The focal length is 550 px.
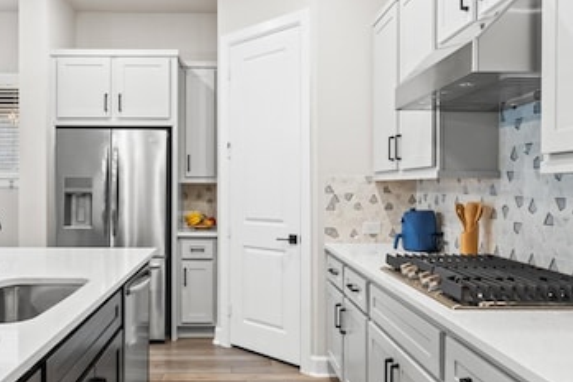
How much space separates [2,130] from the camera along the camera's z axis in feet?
17.5

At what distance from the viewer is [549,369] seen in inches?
46.6

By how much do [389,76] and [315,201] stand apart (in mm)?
979

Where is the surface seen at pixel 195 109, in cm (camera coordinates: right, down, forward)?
(-83, -73, 490)

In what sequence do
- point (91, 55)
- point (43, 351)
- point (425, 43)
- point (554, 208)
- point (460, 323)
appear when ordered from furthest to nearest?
point (91, 55) → point (425, 43) → point (554, 208) → point (460, 323) → point (43, 351)

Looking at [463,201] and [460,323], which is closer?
[460,323]

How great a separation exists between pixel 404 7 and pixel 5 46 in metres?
4.15

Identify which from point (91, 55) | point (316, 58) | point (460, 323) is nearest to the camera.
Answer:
point (460, 323)

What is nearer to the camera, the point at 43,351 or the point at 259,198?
the point at 43,351

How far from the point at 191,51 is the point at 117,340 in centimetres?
370

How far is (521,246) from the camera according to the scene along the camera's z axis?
8.23 feet

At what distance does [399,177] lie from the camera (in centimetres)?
326

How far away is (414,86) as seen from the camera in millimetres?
2335

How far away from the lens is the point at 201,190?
5260 millimetres

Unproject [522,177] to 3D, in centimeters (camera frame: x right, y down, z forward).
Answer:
(103, -6, 250)

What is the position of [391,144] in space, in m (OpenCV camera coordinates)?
(0.62, -0.28, 3.36)

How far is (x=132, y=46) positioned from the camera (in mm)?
5344

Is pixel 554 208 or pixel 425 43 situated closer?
pixel 554 208

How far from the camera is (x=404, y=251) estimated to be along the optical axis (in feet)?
11.0

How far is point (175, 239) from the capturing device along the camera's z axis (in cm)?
461

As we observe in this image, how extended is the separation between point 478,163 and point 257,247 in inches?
76.9

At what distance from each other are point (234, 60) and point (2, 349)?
347 centimetres

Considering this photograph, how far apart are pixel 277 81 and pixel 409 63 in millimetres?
1278
